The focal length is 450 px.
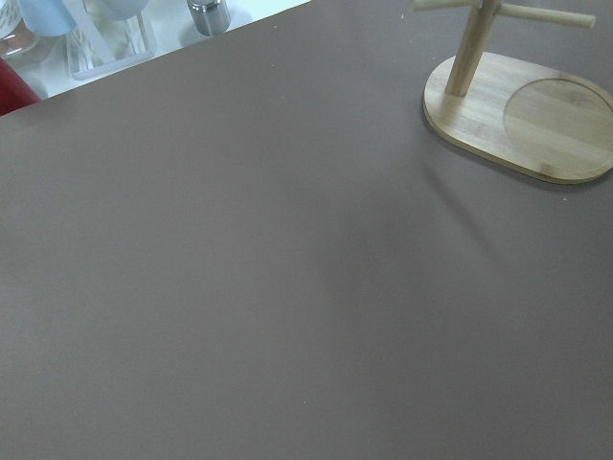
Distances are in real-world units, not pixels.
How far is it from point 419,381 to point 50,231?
1.357ft

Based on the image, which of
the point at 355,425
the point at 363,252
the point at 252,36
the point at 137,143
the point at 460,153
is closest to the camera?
the point at 355,425

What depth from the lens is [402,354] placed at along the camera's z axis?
413 millimetres

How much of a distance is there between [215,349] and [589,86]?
0.490 m

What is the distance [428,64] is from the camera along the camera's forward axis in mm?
530

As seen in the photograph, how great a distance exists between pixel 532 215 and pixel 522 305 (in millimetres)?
95

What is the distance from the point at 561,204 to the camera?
0.455m

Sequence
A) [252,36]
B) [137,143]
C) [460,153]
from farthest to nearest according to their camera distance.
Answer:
[252,36] → [137,143] → [460,153]

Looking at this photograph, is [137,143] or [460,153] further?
[137,143]

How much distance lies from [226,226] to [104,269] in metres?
0.134

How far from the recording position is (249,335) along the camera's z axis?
0.429 m

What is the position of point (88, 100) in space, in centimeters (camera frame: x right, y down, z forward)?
(-26.9, -16.3, 54.8)

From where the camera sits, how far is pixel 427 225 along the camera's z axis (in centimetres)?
45.7

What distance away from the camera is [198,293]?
44.8cm

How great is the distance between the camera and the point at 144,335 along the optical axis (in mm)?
437

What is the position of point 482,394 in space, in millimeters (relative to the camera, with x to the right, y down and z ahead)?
(156, 144, 396)

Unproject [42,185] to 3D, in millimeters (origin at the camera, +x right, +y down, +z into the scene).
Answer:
(-302, -54, 508)

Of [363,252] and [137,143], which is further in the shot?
[137,143]

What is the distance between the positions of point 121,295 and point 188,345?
90mm

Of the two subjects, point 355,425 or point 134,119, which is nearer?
point 355,425

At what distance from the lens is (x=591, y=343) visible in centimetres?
40.5

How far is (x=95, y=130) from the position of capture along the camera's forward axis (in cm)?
53.0

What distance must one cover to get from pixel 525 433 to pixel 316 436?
7.09 inches
